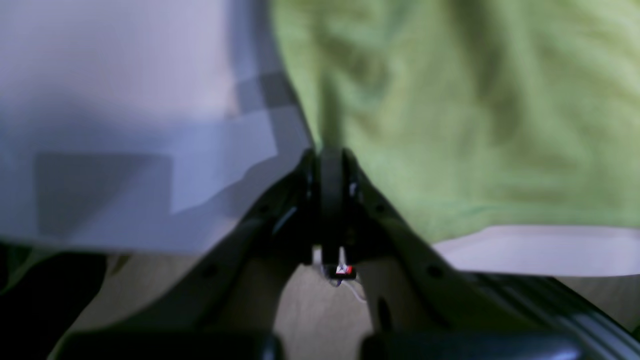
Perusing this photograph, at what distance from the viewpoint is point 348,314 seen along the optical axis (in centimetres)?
100.3

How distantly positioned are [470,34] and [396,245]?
0.442 ft

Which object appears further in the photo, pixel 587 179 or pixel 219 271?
pixel 587 179

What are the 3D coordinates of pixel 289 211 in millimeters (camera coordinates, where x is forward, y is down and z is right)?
(84, 9, -11)

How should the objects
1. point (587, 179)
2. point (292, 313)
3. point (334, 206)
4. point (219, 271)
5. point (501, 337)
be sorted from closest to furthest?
point (501, 337)
point (219, 271)
point (334, 206)
point (587, 179)
point (292, 313)

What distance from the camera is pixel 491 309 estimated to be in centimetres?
5.5

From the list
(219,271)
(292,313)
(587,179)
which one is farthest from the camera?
(292,313)

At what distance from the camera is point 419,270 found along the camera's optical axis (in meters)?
0.063

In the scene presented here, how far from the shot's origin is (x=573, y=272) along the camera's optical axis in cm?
19.8

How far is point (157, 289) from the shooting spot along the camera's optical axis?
32.97 inches

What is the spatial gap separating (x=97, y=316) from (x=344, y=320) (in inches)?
31.61

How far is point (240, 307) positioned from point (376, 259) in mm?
40

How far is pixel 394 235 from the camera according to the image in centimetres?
7.4

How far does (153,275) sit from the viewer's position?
82.3 cm

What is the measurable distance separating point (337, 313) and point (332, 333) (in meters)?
0.085

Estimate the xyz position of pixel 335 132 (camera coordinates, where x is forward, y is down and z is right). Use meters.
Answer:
(0.142, -0.026, 0.005)

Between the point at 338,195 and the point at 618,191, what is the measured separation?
211 millimetres

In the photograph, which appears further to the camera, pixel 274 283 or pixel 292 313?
pixel 292 313

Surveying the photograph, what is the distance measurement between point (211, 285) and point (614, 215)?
260 millimetres

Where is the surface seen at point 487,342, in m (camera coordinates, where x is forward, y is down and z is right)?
(0.039, 0.023, 0.023)

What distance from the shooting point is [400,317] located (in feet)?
0.223

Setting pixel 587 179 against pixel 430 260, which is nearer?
pixel 430 260

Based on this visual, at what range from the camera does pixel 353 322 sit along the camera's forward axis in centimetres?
101.3
